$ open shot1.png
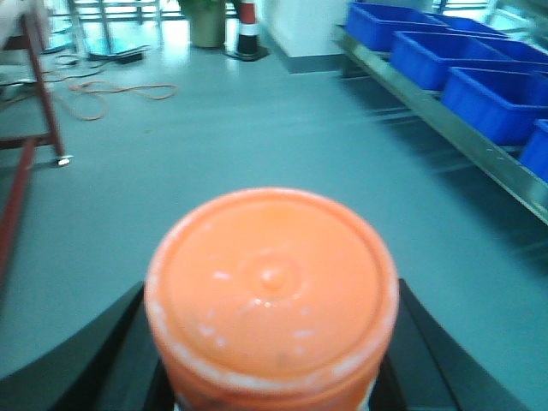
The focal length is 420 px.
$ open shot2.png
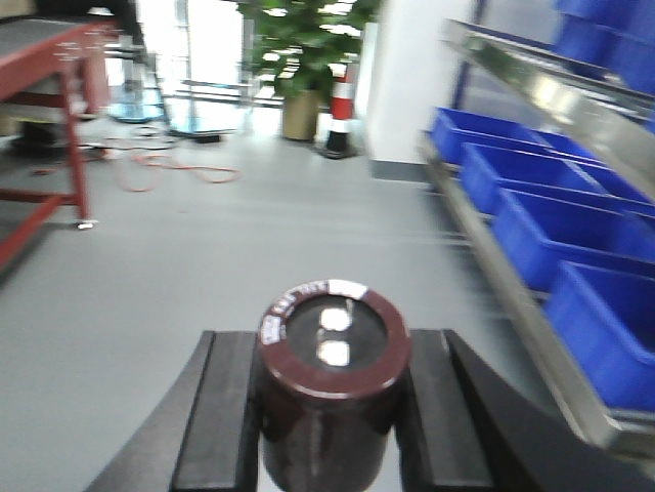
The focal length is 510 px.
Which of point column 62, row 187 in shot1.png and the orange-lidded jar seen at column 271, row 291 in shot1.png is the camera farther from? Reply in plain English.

It's point column 62, row 187 in shot1.png.

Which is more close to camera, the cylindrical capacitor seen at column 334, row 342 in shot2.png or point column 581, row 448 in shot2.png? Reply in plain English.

Point column 581, row 448 in shot2.png is nearer.

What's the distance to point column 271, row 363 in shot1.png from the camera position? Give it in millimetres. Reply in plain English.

81 millimeters or so.

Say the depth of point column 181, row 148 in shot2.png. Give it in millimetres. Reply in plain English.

Approximately 2803 millimeters.

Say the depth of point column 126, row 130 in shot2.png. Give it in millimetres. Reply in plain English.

The depth is 2903 millimeters.

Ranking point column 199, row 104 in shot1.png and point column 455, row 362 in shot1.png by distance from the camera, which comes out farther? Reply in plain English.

Point column 199, row 104 in shot1.png.

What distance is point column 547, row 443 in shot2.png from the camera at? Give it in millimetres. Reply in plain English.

Its depth is about 79 millimeters.

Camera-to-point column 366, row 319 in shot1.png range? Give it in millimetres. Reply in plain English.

I'd estimate 86 millimeters.

